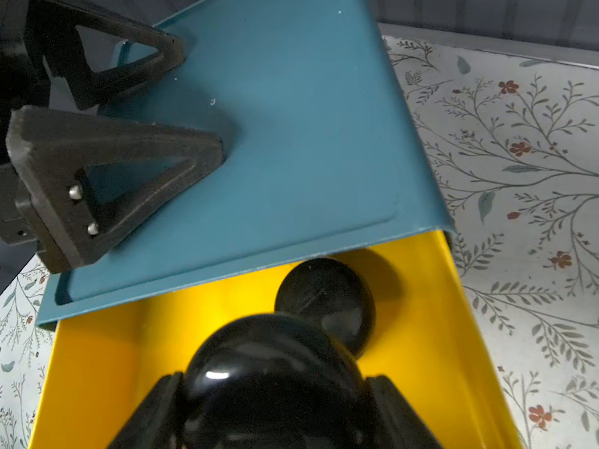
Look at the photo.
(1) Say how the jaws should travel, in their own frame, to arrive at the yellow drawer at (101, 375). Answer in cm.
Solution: left: 9.6, down: 7.2 and forward: 6.0
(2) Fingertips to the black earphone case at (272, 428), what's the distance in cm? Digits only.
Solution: 1.5
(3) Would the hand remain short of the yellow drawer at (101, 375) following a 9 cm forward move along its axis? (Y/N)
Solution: N.
